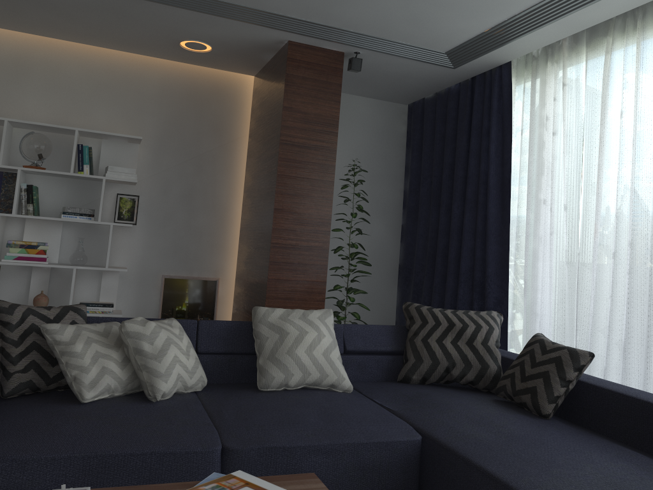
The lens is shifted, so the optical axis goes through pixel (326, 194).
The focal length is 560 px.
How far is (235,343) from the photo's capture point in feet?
9.66

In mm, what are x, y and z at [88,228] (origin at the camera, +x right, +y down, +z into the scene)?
(-1979, 283, 4694)

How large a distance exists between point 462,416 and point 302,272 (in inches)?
73.0

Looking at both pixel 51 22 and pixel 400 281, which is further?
pixel 400 281

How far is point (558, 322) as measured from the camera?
145 inches

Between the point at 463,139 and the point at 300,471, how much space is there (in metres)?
3.29

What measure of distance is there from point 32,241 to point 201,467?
127 inches

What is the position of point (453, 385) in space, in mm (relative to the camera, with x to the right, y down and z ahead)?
(730, 1092, 3233)

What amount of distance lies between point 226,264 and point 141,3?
92.6 inches

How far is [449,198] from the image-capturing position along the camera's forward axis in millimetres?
4904

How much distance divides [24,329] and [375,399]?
1.65 metres

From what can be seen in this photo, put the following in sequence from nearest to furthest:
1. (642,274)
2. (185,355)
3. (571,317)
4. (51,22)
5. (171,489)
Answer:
(171,489)
(185,355)
(642,274)
(571,317)
(51,22)

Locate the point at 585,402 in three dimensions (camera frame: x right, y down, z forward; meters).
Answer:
(1.21, 0.97, 2.63)

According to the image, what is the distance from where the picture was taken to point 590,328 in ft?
11.1

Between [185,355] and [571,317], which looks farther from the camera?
[571,317]

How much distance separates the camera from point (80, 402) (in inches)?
90.3

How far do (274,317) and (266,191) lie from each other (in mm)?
1539

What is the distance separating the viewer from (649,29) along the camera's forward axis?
3.28 meters

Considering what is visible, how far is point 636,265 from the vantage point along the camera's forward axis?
10.4 ft

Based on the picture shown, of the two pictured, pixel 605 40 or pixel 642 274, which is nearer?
pixel 642 274

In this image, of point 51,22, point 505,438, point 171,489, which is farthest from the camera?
point 51,22

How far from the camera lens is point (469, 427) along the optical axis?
7.76 ft

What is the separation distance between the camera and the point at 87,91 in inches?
187
